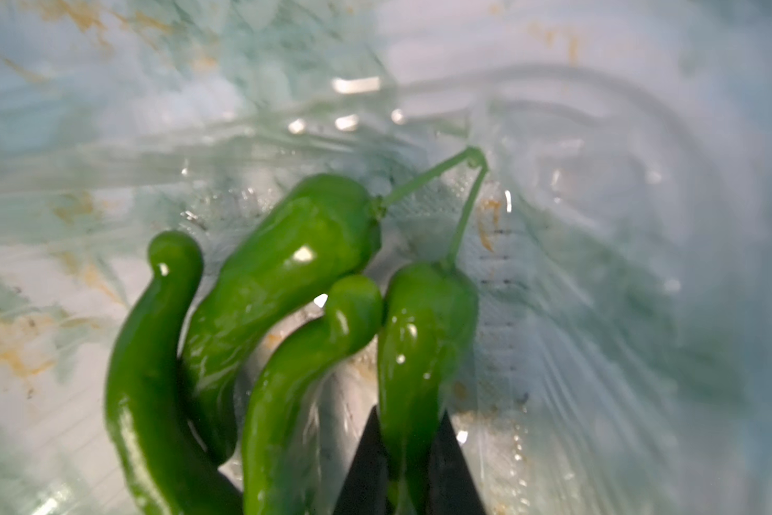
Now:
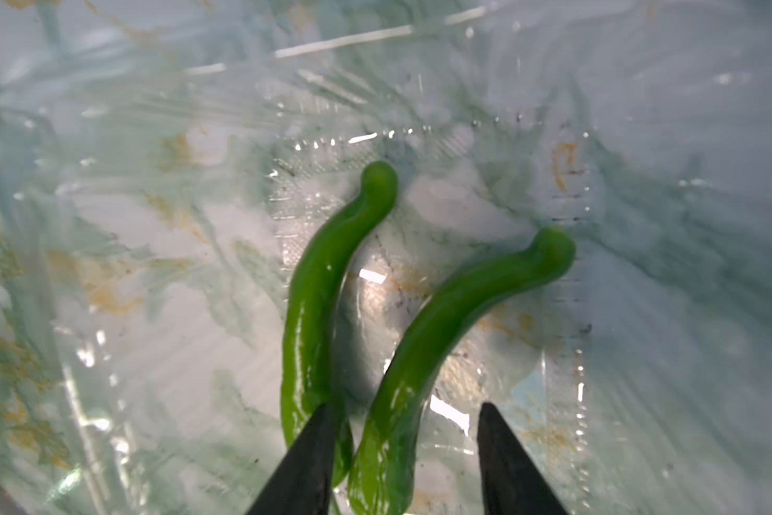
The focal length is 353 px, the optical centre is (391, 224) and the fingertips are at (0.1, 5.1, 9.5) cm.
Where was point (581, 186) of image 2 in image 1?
[509, 247]
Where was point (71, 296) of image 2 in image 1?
out of view
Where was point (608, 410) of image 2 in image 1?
[552, 484]
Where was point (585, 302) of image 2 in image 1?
[520, 370]
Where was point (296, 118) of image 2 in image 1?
[203, 170]
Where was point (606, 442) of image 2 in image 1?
out of view
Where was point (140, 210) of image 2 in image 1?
[46, 262]
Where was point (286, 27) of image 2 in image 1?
[186, 72]
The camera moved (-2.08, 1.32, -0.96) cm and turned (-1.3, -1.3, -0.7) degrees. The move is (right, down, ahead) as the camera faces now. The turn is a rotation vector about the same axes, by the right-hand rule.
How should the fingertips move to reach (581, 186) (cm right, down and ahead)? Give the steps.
In image 1: (509, 247)
Lens distortion: small
Without the rotation = (509, 247) rotated by (1.3, 1.3, 0.7) degrees = (518, 241)
Parallax in x = 518 - 581 = -63 px
Pixels from centre = 518 - 391 = 127 px
Depth = (focal length * move right - pixels from centre * move ahead) / parallax = (353 * (-2.08) - 127 * (-0.96)) / (-63) = (-734.24 - (-121.92)) / (-63) = -612.32 / (-63) = 9.7 cm
Right of the camera = (x - centre x) * depth / focal length = (581 - 391) * 9.7 / 353 = 5.2 cm
Down from the camera = (y - centre y) * depth / focal length = (186 - 224) * 9.7 / 353 = -1.0 cm
From the fingertips = (right, down, depth) - fingertips = (5.2, -1.0, 9.7) - (0.1, 5.1, 9.5) = (5.1, -6.1, 0.2) cm
Would closing now pinch that exact spot? no
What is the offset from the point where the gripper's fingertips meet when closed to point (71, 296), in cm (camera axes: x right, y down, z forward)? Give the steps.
In image 1: out of view, so can't triangulate
Depth: about 14.7 cm
Right of the camera: about -13.5 cm
Down from the camera: about 2.8 cm
From the fingertips = (right, down, depth) - fingertips = (-13.5, 2.8, 14.7) - (0.1, 5.1, 9.5) = (-13.6, -2.3, 5.2) cm
Would closing now pinch that exact spot? no
